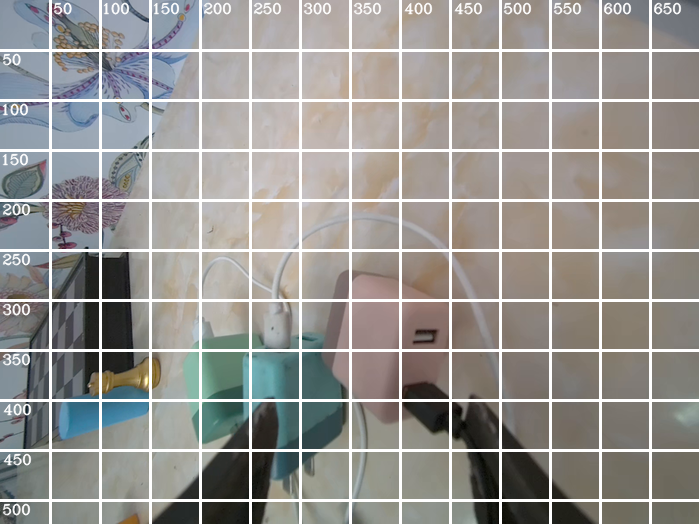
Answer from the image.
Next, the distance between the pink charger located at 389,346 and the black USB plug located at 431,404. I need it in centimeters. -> It comes to 2.0 cm.
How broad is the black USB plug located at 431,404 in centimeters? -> 1.1 cm, roughly.
